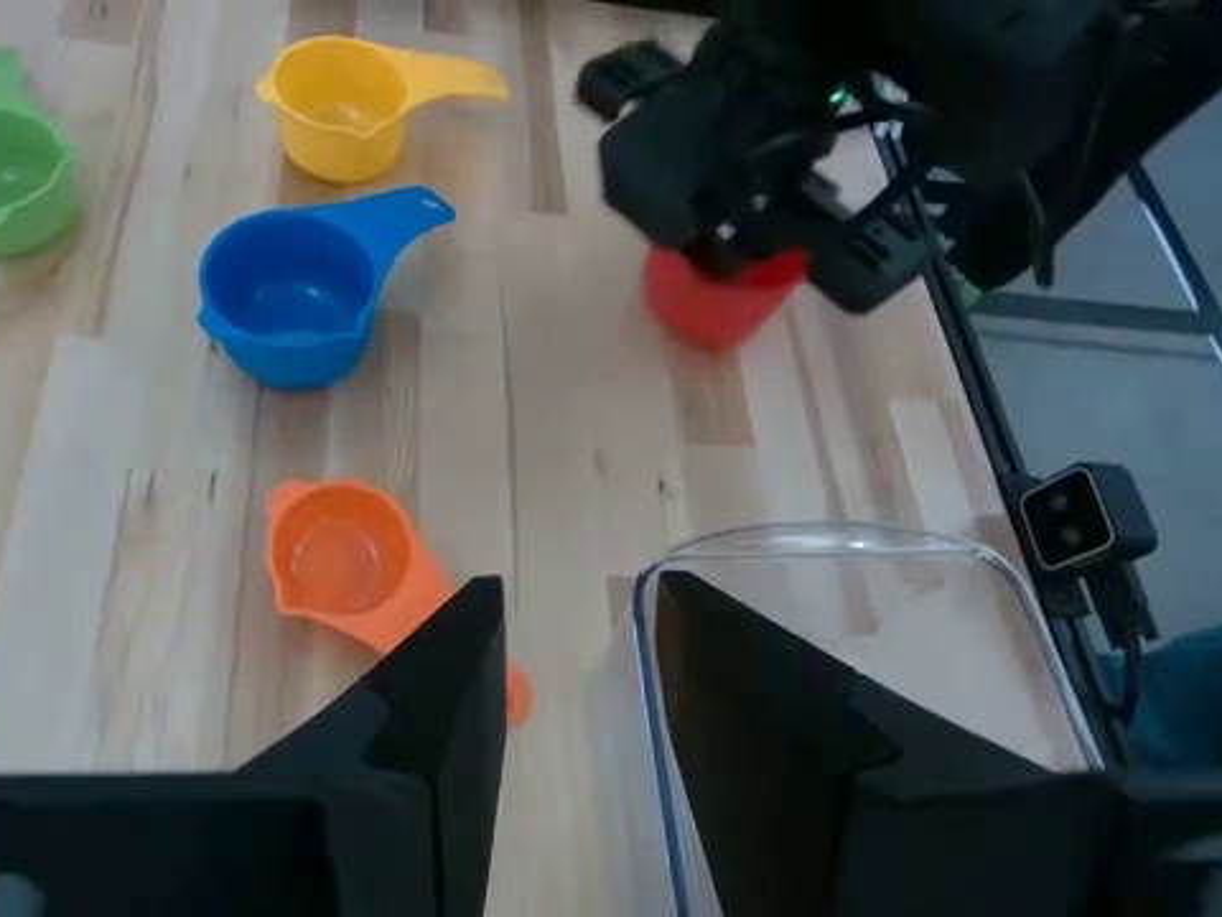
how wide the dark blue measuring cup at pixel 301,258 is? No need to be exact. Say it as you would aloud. Seven centimetres
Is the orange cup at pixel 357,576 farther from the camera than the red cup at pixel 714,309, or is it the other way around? The red cup
